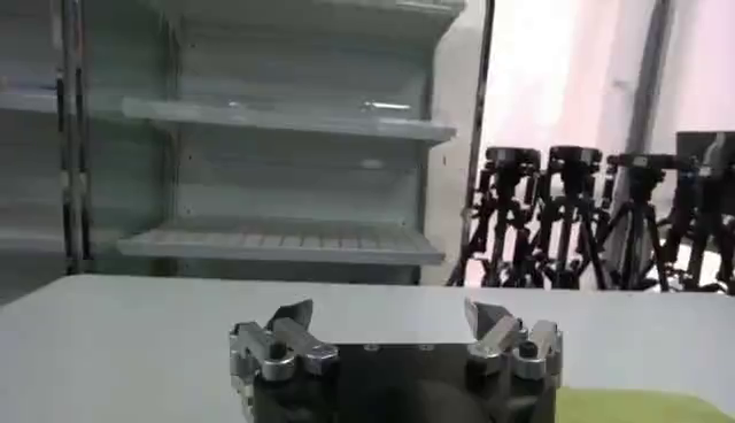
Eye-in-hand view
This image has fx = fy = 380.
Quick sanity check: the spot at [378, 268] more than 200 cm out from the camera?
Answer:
No.
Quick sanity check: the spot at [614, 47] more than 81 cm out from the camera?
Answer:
Yes.
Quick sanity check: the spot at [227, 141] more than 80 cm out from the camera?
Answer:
Yes.
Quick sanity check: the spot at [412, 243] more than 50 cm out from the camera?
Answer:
Yes.
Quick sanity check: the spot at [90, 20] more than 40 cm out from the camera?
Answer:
Yes.
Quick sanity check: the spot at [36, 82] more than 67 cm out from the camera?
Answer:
Yes.
